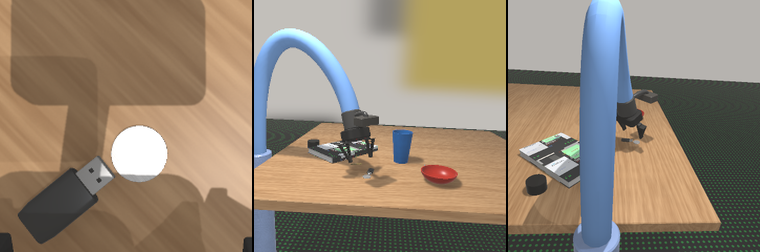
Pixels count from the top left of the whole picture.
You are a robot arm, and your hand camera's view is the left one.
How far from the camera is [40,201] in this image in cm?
16.2

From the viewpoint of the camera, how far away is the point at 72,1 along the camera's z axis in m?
0.169

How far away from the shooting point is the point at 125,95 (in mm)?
165

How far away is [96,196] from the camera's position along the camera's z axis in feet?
0.543

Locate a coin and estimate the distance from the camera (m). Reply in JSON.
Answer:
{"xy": [139, 154], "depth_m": 0.162}

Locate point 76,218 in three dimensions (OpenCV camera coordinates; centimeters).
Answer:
(-2.1, 4.1, 16.8)

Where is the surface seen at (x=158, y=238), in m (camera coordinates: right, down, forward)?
(0.014, 0.049, 0.163)

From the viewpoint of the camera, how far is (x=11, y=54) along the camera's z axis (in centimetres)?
17.3

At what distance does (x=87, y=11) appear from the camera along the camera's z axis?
0.168m

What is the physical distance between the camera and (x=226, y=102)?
15.9cm

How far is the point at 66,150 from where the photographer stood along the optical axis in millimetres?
169

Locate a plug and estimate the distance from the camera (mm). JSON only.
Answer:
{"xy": [65, 200], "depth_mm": 161}
